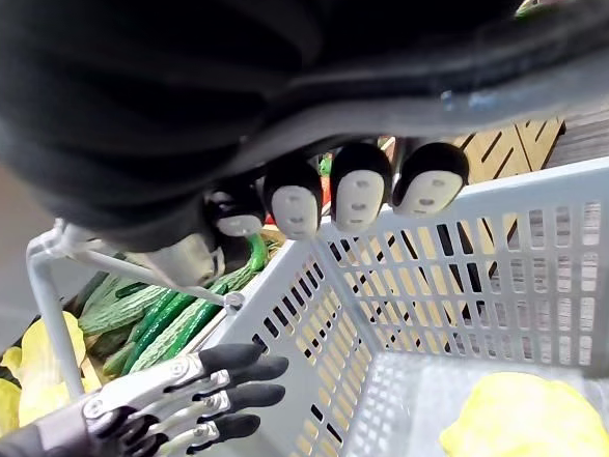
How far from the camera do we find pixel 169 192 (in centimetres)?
6.7

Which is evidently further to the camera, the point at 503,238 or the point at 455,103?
the point at 503,238

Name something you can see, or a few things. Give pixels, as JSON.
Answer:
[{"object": "wire handle", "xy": [55, 323]}]

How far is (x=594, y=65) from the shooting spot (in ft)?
0.18

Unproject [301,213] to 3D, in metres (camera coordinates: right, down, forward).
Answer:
(-0.001, -0.004, 0.092)

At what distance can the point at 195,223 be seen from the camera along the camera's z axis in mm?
82

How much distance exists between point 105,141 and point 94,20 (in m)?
0.02

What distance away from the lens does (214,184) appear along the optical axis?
84 millimetres

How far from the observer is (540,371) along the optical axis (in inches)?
10.95

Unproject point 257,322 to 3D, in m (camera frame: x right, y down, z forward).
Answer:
(-0.041, 0.082, 0.268)

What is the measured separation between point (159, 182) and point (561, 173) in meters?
0.26

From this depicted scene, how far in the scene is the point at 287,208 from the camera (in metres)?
0.09

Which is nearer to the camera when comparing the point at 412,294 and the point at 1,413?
the point at 412,294

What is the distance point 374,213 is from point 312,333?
0.24 m

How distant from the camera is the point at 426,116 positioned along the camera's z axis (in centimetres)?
6.6

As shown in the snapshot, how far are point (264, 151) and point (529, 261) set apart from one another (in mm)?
260

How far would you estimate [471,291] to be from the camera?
28.6cm

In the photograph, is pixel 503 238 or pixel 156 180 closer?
pixel 156 180
